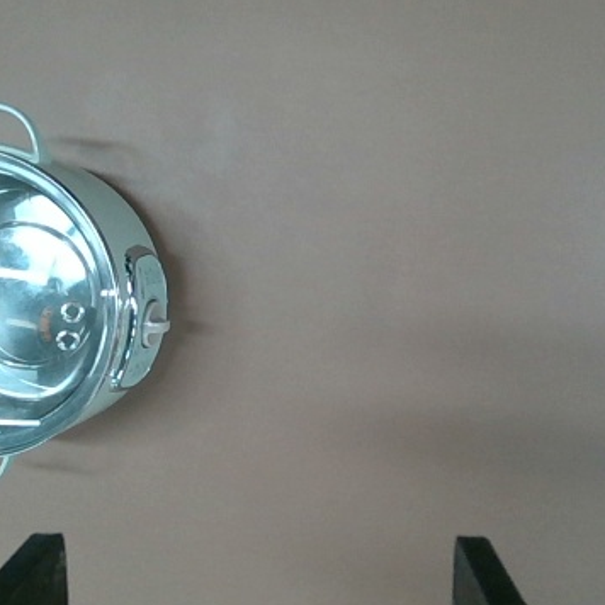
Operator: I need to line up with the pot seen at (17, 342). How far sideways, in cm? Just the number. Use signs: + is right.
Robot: -22.5
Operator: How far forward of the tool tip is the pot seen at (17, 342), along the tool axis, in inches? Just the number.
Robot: 15.0
